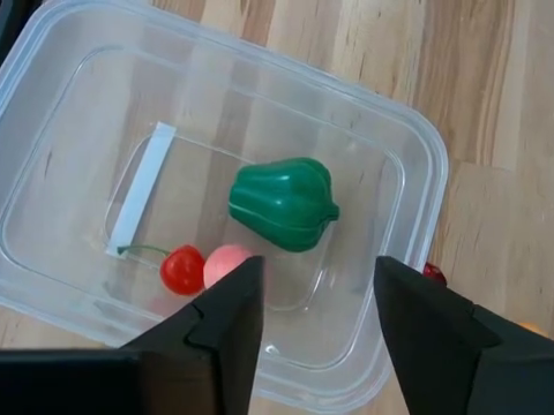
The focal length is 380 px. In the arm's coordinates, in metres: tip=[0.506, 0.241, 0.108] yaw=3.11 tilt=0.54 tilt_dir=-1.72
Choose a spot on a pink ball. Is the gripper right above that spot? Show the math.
Pink ball: at (225, 259)
Spot straight below the gripper: (296, 279)
Gap right in the picture ≈ -0.038 m
Gap up in the picture ≈ 0.010 m
Picture right, in the arm's axes = (cos(yaw), sin(yaw)) = (cos(3.11), sin(3.11)) = (-1.000, 0.032)
Picture up, in the arm's axes = (-sin(yaw), cos(yaw)) = (-0.032, -1.000)
Move = gap right × picture right + gap up × picture up = -0.038 × (-1.000, 0.032) + 0.010 × (-0.032, -1.000) = (0.038, -0.011) m
Goal = tip + move = (0.506, 0.241) + (0.038, -0.011) = (0.544, 0.230) m
Distance to move = √(0.038² + (-0.011)²) = 0.040 m
Lined up (within 0.02 m)? 0.040 ≥ 0.02, so no
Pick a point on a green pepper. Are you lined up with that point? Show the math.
Green pepper: at (284, 204)
Spot straight below the gripper: (296, 279)
Gap right in the picture ≈ -0.009 m
Gap up in the picture ≈ 0.036 m
Picture right, in the arm's axes = (cos(yaw), sin(yaw)) = (cos(3.11), sin(3.11)) = (-1.000, 0.032)
Picture up, in the arm's axes = (-sin(yaw), cos(yaw)) = (-0.032, -1.000)
Move = gap right × picture right + gap up × picture up = -0.009 × (-1.000, 0.032) + 0.036 × (-0.032, -1.000) = (0.008, -0.036) m
Goal = tip + move = (0.506, 0.241) + (0.008, -0.036) = (0.514, 0.205) m
Distance to move = √(0.008² + (-0.036)²) = 0.037 m
Lined up (within 0.02 m)? 0.037 ≥ 0.02, so no
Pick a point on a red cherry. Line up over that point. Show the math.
Red cherry: at (182, 269)
Spot straight below the gripper: (296, 279)
Gap right in the picture ≈ -0.061 m
Gap up in the picture ≈ 0.005 m
Picture right, in the arm's axes = (cos(yaw), sin(yaw)) = (cos(3.11), sin(3.11)) = (-1.000, 0.032)
Picture up, in the arm's axes = (-sin(yaw), cos(yaw)) = (-0.032, -1.000)
Move = gap right × picture right + gap up × picture up = -0.061 × (-1.000, 0.032) + 0.005 × (-0.032, -1.000) = (0.061, -0.007) m
Goal = tip + move = (0.506, 0.241) + (0.061, -0.007) = (0.567, 0.234) m
Distance to move = √(0.061² + (-0.007)²) = 0.061 m
Lined up already (within 0.02 m)? 0.061 ≥ 0.02, so no
